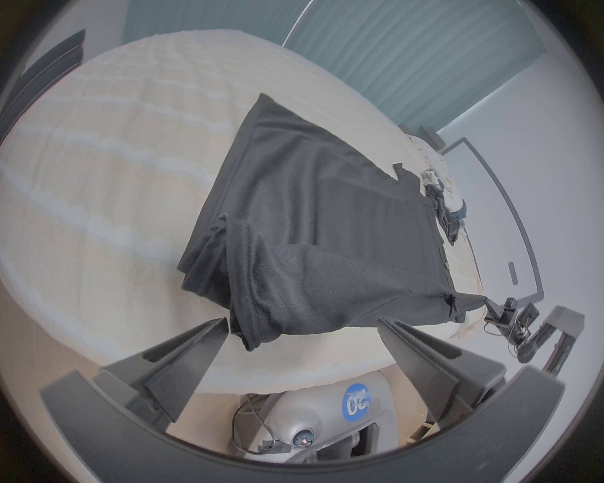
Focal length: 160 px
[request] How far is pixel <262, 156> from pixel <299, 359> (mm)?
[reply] About 203 millimetres apart.
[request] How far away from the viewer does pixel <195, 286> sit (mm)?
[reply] Close to 96 millimetres.
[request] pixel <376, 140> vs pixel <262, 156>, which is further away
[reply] Pixel <376, 140>.
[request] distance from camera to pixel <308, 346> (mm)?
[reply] It's 127 millimetres away.
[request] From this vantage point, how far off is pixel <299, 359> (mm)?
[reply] 120 millimetres or so.
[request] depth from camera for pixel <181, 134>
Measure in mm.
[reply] Close to 129 millimetres.
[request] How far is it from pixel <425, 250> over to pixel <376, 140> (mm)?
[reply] It's about 374 millimetres.
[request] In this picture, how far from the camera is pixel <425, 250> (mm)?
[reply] Around 322 millimetres.
